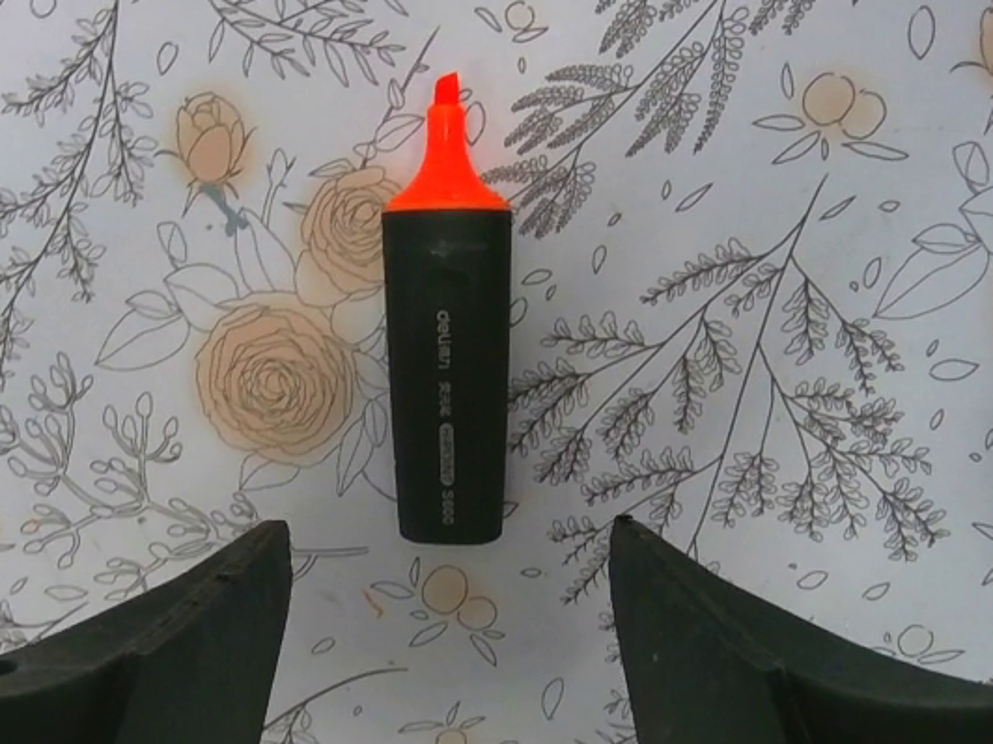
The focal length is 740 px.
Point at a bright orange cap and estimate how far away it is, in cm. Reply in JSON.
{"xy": [447, 181], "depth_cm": 14.8}
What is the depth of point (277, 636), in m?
0.138
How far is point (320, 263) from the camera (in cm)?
16.9
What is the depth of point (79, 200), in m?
0.171
